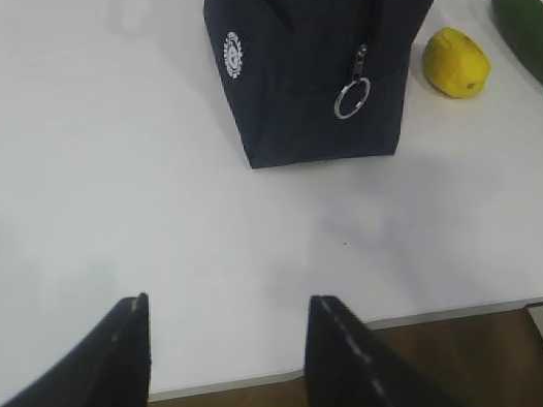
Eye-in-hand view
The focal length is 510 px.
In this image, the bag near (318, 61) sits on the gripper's right.
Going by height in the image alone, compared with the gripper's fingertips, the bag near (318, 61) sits higher.
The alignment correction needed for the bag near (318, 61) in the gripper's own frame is 58 mm right and 39 mm up.
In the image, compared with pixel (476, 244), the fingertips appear lower.
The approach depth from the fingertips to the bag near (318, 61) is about 225 mm.
